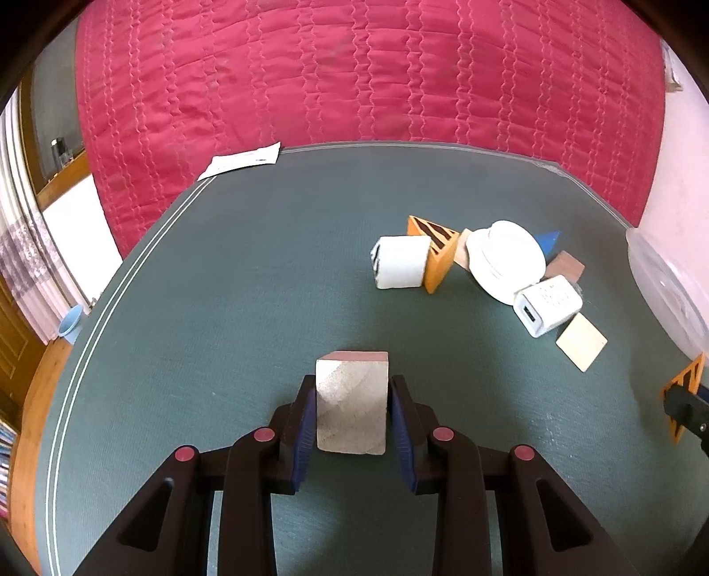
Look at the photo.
[request] is the camera less than 69 millimeters away from the point at (268, 354)
[1] No [2] Yes
[reply] [1] No
[request] What's the range from the camera to the point at (249, 95)?
[1] 376 millimeters [2] 753 millimeters [3] 1509 millimeters [4] 3023 millimeters
[reply] [1] 376 millimeters
[request] Compute the norm of the vector from the point at (308, 319) to the point at (175, 334).
[1] 28 millimeters [2] 99 millimeters [3] 188 millimeters [4] 52 millimeters
[reply] [2] 99 millimeters
[request] how far apart the point at (408, 372) and the point at (254, 145)
[1] 260 millimeters [2] 536 millimeters
[reply] [2] 536 millimeters
[request] Farther one, the point at (200, 181) or the point at (308, 319)?
[1] the point at (200, 181) [2] the point at (308, 319)
[reply] [1] the point at (200, 181)
[request] Taking the point at (175, 334) as the reference, how far behind it is the point at (254, 145) in depth?
[1] 290 millimeters [2] 418 millimeters [3] 601 millimeters
[reply] [1] 290 millimeters
